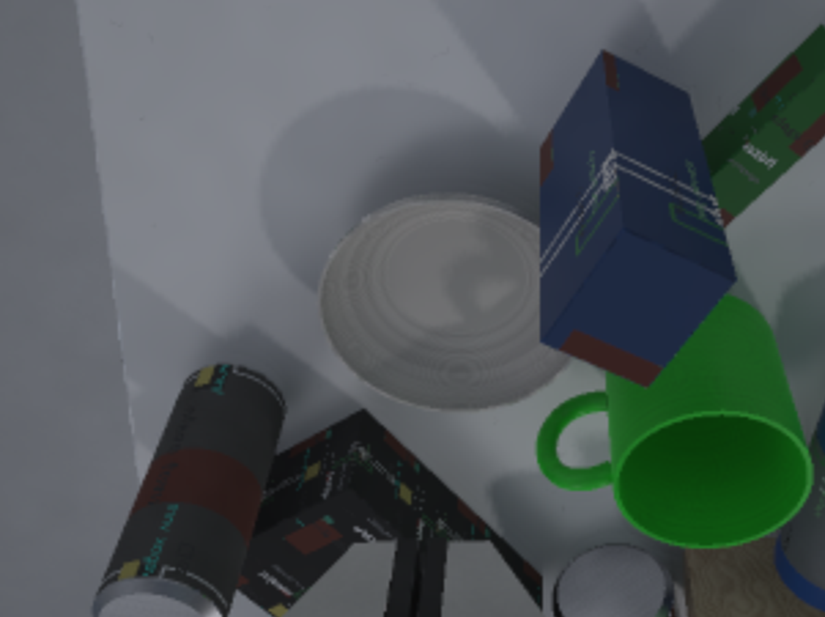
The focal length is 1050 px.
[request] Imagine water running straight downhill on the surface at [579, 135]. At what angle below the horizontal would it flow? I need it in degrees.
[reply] 90°
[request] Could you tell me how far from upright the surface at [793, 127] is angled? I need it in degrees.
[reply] 89°
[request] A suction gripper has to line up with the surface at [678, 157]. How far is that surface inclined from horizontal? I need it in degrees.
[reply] 90°
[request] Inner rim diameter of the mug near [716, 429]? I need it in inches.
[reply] 3.1 in
